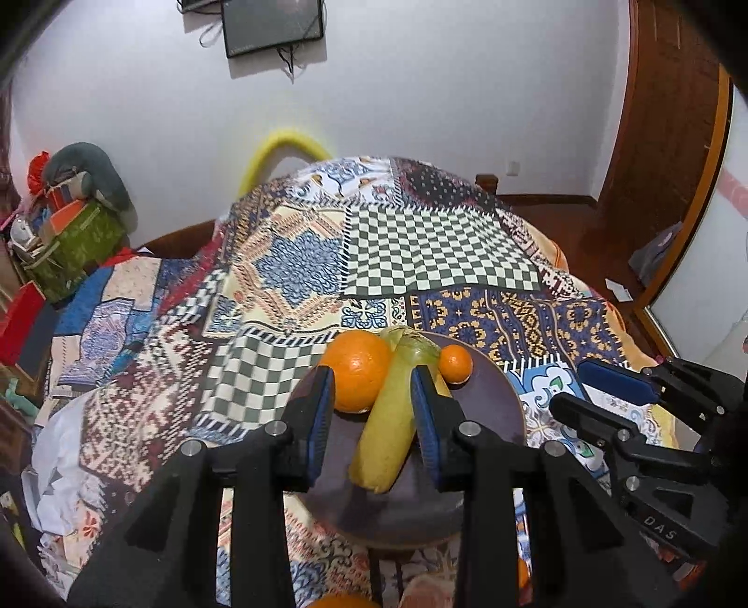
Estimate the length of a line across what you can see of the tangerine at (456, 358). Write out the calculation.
Physical span ≈ 3.4 cm
Edges: (456, 344), (456, 384)
Apparent span = 384 − 344 = 40 px
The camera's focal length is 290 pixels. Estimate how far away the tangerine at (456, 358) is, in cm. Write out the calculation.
Depth = focal length × physical span / apparent span = 290 × 3.4 / 40 = 24.6 cm
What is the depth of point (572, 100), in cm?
107.9
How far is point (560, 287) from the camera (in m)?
0.348
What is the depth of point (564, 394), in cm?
12.1
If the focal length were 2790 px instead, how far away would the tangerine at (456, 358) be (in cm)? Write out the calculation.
Depth = focal length × physical span / apparent span = 2790 × 3.4 / 40 = 237.2 cm
